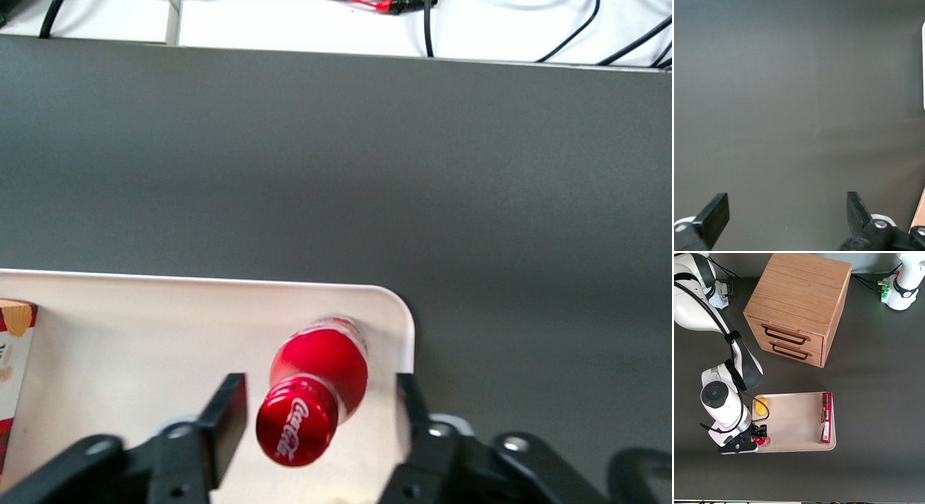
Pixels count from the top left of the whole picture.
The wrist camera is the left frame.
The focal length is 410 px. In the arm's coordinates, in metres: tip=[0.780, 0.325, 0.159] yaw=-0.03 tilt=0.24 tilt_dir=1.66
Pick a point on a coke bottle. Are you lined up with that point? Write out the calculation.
Coke bottle: pixel (313, 390)
Going straight down, the gripper lands at: (315, 391)
Error right in the image ~ 0.001 m
Error up in the image ~ 0.004 m
Image right, in the arm's axes = (cos(yaw), sin(yaw)) = (cos(-0.03), sin(-0.03)) = (1.000, -0.030)
Image up, in the arm's axes = (-sin(yaw), cos(yaw)) = (0.030, 1.000)
Move = error right * image right + error up * image up = 0.001 * (1.000, -0.030) + 0.004 * (0.030, 1.000) = (0.001, 0.004) m
Target = tip + move = (0.780, 0.325) + (0.001, 0.004) = (0.781, 0.329) m
Distance to move = sqrt(0.001**2 + 0.004**2) = 0.004 m
Lined up (within 0.02 m)? 0.004 < 0.02, so yes
